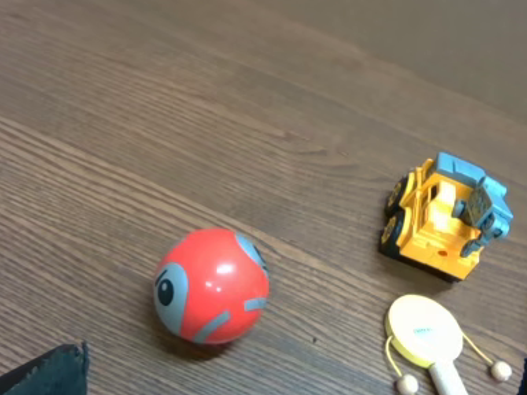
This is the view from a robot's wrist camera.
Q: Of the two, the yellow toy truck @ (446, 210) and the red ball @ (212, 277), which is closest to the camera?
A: That would be the red ball.
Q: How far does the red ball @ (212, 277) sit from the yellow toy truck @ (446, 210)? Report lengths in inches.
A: 7in or so.
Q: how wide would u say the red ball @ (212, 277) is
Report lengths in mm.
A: About 55mm.
